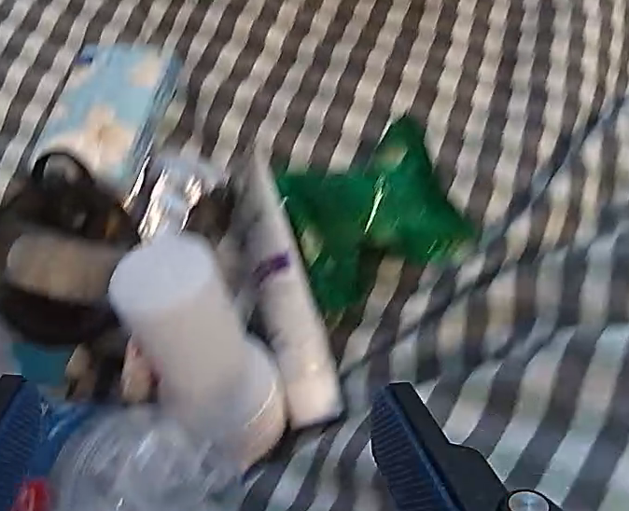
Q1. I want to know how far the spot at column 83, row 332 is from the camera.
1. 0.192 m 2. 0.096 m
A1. 1

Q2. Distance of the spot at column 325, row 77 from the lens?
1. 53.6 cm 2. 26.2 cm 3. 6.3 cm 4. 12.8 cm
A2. 2

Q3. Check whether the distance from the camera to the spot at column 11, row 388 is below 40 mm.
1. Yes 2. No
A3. 2

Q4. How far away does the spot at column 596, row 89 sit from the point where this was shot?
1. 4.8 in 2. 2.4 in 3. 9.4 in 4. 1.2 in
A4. 3

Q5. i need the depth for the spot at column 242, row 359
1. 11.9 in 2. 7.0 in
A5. 2

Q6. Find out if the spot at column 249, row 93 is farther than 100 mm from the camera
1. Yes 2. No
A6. 1

